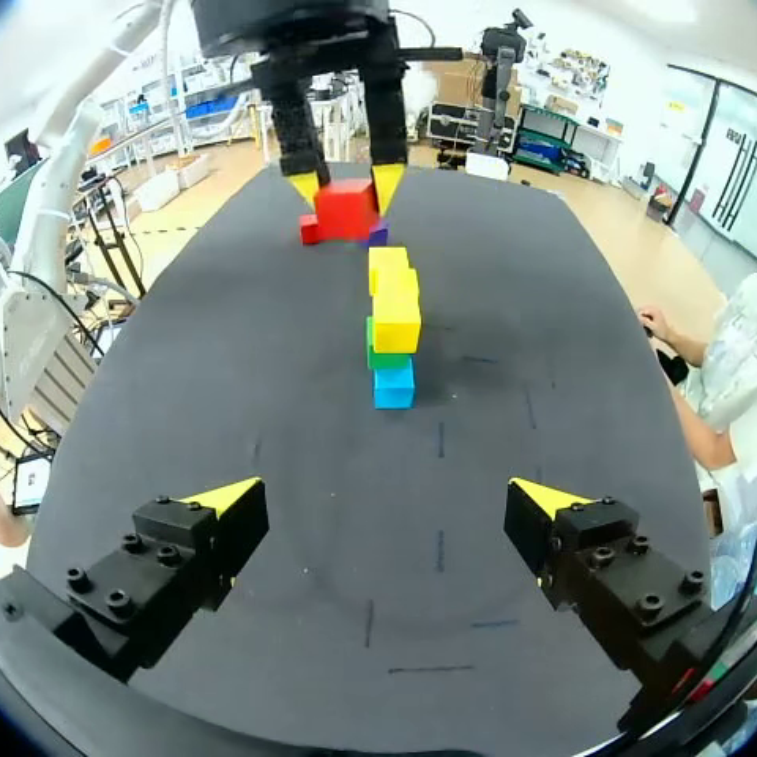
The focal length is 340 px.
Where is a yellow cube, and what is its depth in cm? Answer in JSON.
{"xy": [396, 314], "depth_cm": 21.6}
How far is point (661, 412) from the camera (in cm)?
28.5
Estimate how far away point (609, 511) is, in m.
0.061
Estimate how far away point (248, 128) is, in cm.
285.8
